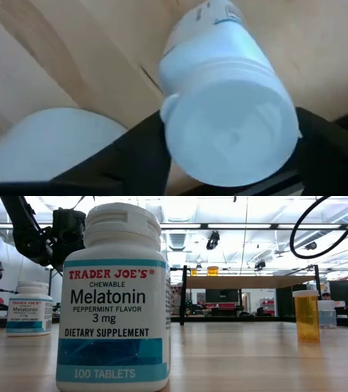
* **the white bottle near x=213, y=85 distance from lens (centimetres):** 8.6
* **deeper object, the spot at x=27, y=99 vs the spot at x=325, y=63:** spot at x=27, y=99
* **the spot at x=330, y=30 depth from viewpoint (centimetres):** 14.5
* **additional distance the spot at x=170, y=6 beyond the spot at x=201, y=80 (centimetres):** 6.4
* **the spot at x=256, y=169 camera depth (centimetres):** 9.8
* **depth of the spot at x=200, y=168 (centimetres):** 9.8
